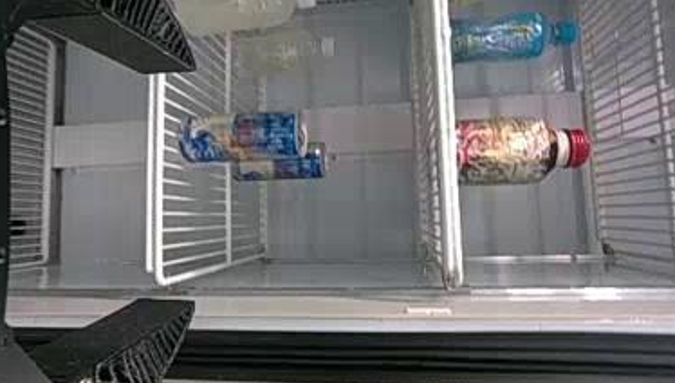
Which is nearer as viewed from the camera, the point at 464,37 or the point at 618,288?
the point at 618,288

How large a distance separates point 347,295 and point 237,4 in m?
0.328

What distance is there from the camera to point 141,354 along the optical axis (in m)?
0.140

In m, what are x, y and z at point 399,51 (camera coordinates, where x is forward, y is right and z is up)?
(0.716, 0.115, 0.258)

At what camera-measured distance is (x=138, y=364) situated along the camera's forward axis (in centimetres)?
13.8

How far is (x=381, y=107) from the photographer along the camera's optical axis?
0.696m

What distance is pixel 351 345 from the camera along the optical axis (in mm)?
281

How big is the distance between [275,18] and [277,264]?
385mm

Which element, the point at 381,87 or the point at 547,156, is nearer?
the point at 547,156

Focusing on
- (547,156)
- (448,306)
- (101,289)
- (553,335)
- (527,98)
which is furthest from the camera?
(527,98)

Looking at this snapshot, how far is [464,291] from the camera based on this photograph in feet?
1.203

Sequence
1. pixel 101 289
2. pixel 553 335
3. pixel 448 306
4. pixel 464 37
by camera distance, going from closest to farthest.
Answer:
pixel 553 335, pixel 448 306, pixel 101 289, pixel 464 37

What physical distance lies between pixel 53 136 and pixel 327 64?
572 mm

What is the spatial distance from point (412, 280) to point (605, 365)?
199mm

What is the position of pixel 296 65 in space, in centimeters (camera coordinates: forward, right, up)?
(57.9, -6.0, 18.7)

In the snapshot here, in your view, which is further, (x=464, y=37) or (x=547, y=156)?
(x=464, y=37)

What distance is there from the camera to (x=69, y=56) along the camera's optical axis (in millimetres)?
824

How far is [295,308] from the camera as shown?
334 millimetres

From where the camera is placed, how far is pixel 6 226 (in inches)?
3.24

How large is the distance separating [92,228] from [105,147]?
16.2cm

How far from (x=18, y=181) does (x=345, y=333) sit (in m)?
0.770

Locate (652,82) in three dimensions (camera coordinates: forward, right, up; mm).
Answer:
(529, 432, 150)

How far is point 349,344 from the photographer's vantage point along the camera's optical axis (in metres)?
0.282
